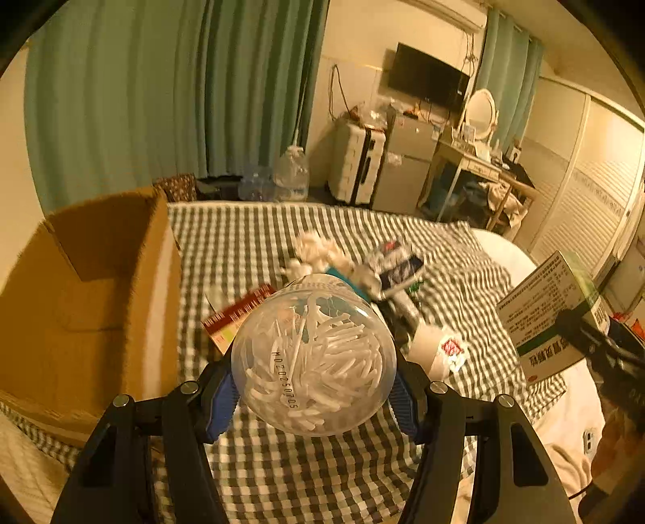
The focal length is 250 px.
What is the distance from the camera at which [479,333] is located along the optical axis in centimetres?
31.8

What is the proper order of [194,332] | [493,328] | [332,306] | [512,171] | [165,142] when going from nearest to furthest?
[332,306]
[194,332]
[493,328]
[165,142]
[512,171]

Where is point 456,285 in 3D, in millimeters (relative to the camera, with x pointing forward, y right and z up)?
(381, 249, -19)

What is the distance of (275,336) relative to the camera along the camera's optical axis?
9.0cm

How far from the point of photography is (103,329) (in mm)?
229

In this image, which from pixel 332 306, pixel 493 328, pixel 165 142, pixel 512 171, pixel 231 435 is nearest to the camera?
pixel 332 306

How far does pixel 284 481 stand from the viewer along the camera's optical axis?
0.162 metres

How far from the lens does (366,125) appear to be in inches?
54.94

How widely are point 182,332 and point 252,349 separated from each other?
21.7 centimetres

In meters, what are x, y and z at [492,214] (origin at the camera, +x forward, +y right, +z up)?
(1.335, 1.221, 0.415)

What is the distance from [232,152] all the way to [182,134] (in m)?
0.497

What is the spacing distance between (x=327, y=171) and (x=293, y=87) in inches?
30.25

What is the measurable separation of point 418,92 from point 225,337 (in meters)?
2.148

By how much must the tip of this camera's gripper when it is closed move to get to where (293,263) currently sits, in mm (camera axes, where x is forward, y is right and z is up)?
(205, -27, 51)

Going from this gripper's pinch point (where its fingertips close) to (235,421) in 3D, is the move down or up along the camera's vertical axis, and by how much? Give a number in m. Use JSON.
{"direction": "down", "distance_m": 0.106}

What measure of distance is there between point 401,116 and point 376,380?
5.778 feet

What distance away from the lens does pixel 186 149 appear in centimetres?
150.1

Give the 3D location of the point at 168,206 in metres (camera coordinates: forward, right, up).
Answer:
(0.418, -0.287, 0.136)

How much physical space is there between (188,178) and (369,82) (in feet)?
4.998

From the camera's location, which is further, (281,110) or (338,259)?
(281,110)

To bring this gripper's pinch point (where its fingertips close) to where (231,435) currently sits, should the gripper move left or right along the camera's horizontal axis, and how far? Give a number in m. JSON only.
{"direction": "left", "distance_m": 0.077}

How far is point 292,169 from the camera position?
4.648 feet

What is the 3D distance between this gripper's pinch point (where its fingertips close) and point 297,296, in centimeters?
4.4

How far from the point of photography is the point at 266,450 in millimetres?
183

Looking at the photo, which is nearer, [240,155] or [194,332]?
[194,332]

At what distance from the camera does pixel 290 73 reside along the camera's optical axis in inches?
55.05
